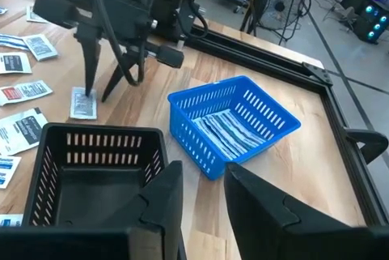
### Can I get the width of the packet seen at (84,105) (cm)?
3.2

### How far away from the viewer does the blue basket seen at (234,121) sit (cm)?
40.2

### Q: distance between the blue basket seen at (234,121) and the black basket seen at (98,174) (cm)?
21.8

